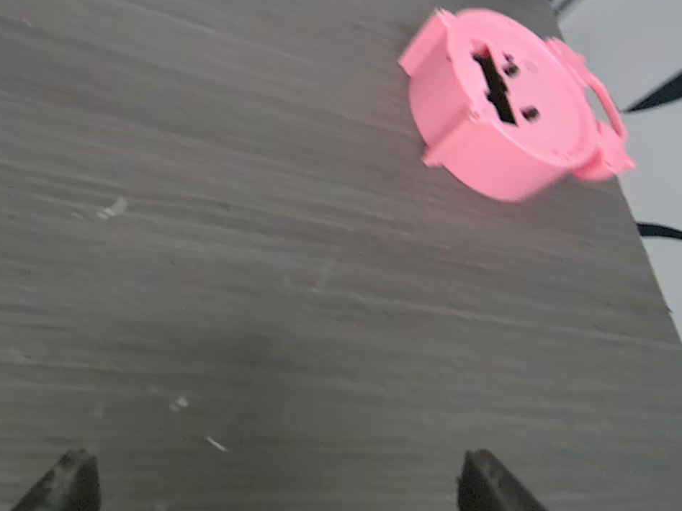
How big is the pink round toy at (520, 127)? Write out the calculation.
True size ≈ 10.7 cm
Edge pixels: (491, 11), (536, 191)
Size in the image = sqrt((536 - 491)^2 + (191 - 11)^2) = 186 px
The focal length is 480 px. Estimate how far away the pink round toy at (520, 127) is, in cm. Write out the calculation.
Distance from the camera = focal length * true size / size in the image = 480 * 10.7 / 186 = 27.6 cm
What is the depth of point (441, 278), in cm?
23.4
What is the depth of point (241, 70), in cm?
24.7
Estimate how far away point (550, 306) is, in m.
0.256
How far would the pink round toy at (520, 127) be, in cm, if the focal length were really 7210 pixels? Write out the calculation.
Distance from the camera = focal length * true size / size in the image = 7210 * 10.7 / 186 = 414.8 cm
